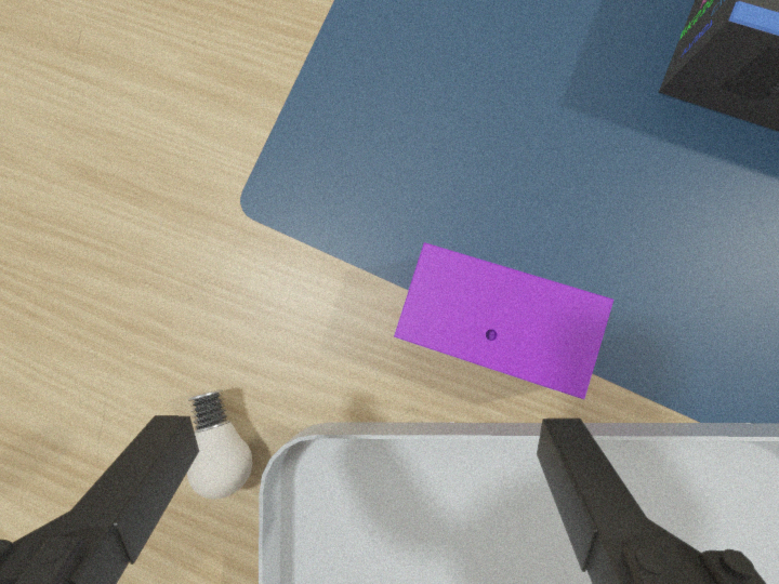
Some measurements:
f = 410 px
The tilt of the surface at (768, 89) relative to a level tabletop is 90°.
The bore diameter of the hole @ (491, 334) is 5 millimetres.
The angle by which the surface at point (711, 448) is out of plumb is 90°.
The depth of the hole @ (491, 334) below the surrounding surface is 7 millimetres.
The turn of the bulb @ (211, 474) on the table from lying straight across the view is 75°.
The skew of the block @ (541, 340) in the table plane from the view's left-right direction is 18°.
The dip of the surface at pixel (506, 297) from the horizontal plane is 0°.
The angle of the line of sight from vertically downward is 7°.
